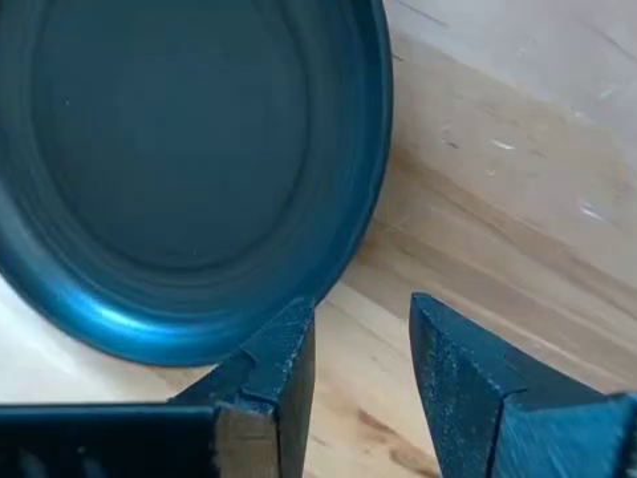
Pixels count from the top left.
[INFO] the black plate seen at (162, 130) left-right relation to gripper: left
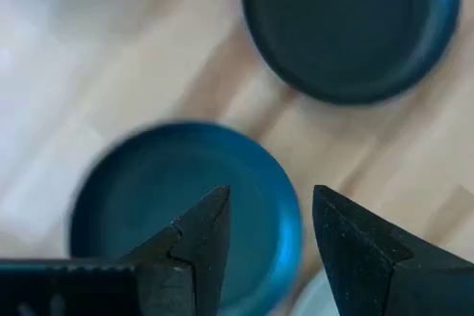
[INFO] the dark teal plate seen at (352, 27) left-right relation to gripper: right
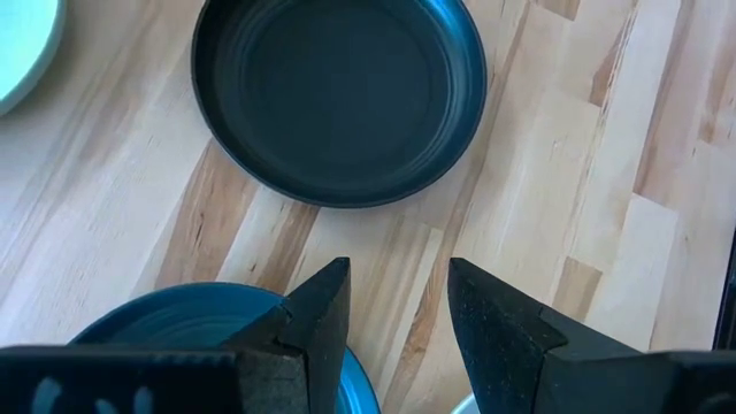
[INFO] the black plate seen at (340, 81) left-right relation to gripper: left
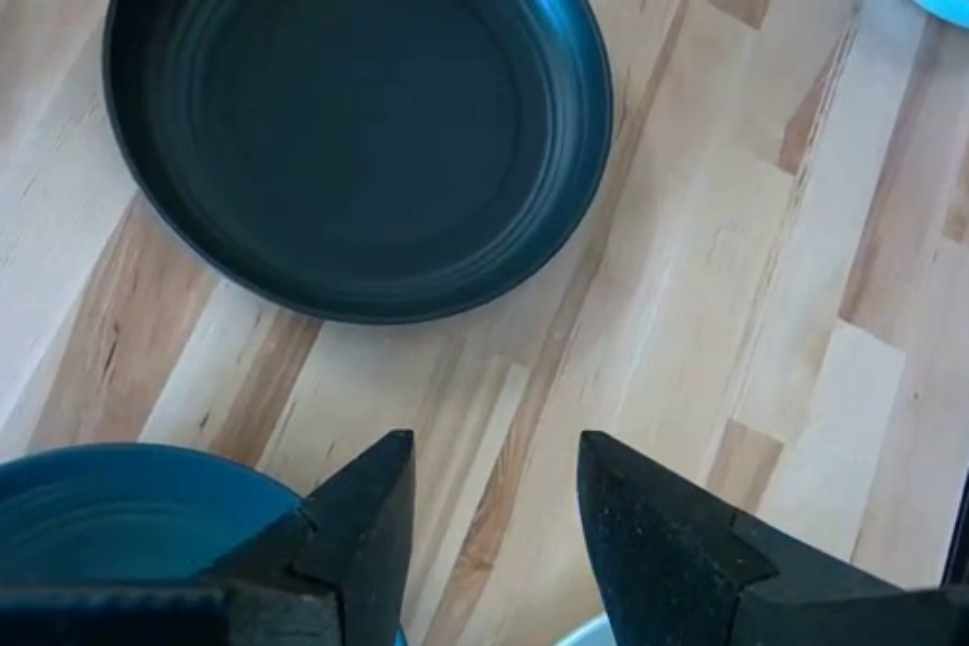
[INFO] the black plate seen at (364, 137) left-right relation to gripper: left
